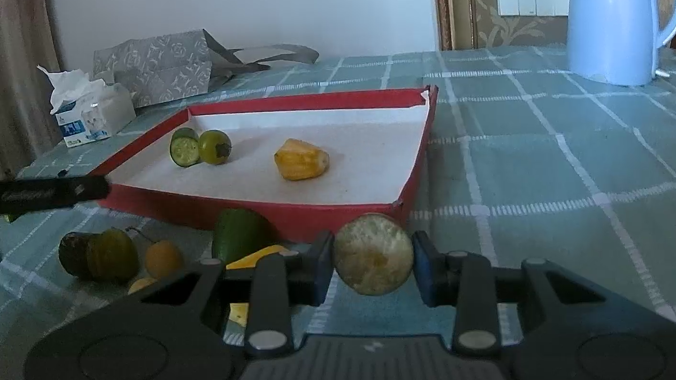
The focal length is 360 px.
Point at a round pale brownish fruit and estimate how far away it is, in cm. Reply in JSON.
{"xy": [373, 255], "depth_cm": 11.8}
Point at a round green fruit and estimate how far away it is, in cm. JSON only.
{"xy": [215, 146], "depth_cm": 31.2}
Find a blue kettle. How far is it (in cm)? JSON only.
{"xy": [618, 5], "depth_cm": 37.5}
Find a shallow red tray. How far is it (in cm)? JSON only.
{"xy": [268, 204], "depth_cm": 20.0}
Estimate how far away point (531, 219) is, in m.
0.209
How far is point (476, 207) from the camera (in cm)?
22.9
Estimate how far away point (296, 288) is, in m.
0.089
